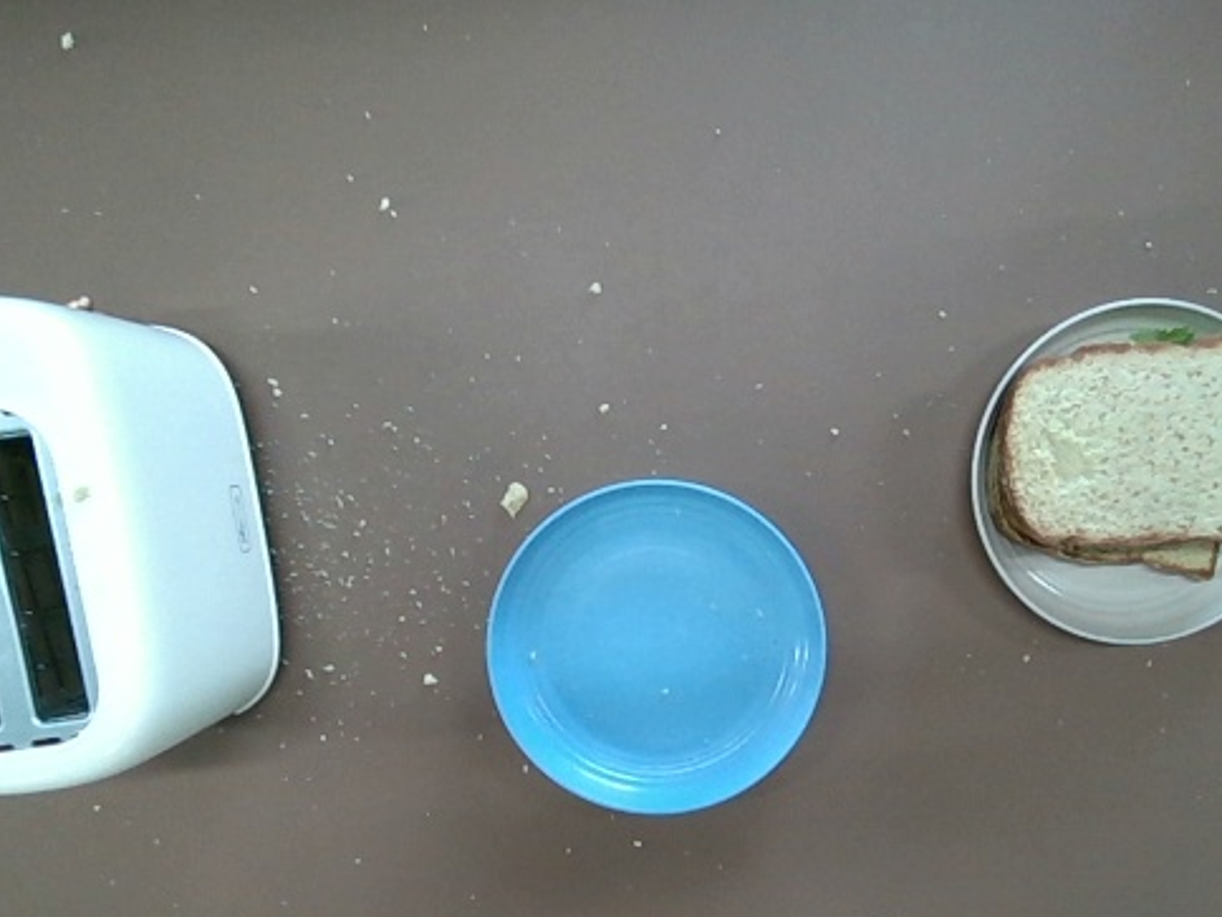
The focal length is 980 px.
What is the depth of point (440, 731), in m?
0.601
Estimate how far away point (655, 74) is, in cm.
55.5
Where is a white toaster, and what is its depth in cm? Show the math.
Location: (51, 546)
Endpoints: (10, 300), (90, 778)
Apparent size = sqrt((90 - 10)^2 + (778 - 300)^2) = 485 px
Physical size ≈ 21.2 cm
Distance = focal length * physical size / apparent size = 980 * 21.2 / 485 = 42.8 cm
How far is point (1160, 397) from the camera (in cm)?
51.5
